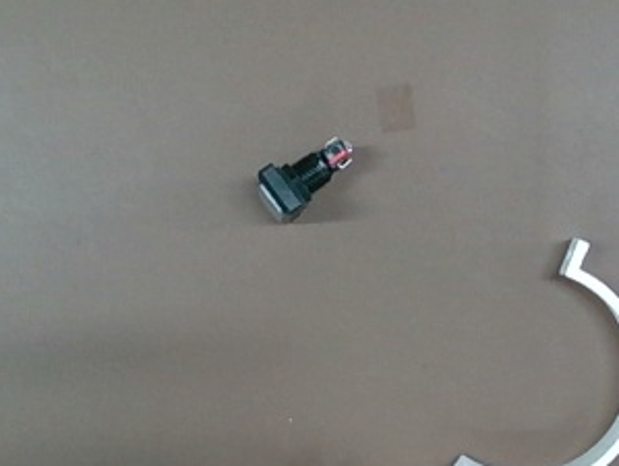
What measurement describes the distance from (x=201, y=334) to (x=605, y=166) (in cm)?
29.5

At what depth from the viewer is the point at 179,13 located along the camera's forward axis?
55.6cm

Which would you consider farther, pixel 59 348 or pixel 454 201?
pixel 59 348

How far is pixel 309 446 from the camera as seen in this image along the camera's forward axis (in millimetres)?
550

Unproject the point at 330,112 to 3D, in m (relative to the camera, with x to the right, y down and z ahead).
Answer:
(0.015, -0.079, 0.544)

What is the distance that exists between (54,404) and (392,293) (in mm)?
251

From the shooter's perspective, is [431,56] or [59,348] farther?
[59,348]

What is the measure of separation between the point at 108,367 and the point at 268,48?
244 millimetres

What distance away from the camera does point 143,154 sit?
1.842 ft

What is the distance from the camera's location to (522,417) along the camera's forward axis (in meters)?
0.531

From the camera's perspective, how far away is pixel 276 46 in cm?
54.8

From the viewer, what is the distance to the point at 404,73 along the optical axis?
21.16 inches

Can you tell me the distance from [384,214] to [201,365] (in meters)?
0.164

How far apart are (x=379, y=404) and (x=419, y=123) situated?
0.192m

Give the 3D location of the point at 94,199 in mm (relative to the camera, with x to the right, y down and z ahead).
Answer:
(-146, -21, 567)

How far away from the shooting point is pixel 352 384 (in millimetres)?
546

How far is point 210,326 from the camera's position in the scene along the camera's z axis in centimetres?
55.8

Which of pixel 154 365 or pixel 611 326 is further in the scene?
pixel 154 365

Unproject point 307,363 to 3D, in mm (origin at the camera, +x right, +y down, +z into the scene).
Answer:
(-1, 90, 549)

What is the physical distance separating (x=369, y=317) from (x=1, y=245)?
260 millimetres

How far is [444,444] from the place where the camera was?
1.765 feet
